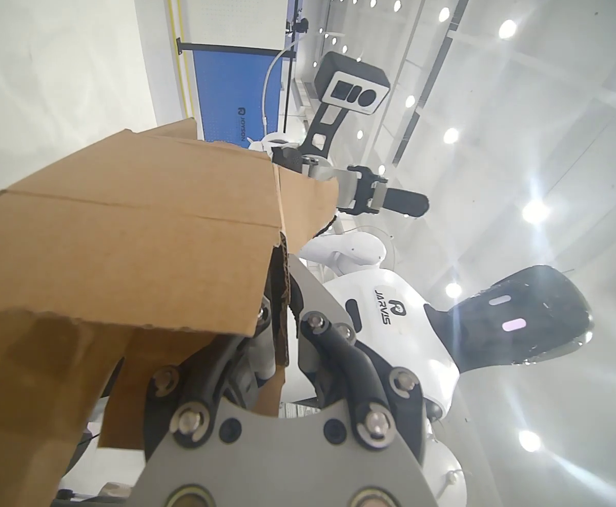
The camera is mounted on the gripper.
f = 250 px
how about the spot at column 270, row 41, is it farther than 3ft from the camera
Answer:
yep
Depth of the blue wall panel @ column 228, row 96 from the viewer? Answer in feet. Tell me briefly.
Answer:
8.8ft.
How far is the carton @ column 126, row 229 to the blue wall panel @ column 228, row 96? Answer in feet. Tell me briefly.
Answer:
roughly 10.7ft
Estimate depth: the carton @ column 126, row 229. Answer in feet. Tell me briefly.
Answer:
Roughly 0.2ft from the viewpoint.
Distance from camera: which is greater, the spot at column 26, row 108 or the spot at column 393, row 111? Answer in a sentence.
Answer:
The spot at column 393, row 111 is more distant.
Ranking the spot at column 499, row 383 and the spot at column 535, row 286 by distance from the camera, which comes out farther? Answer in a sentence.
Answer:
The spot at column 499, row 383 sits farther back.
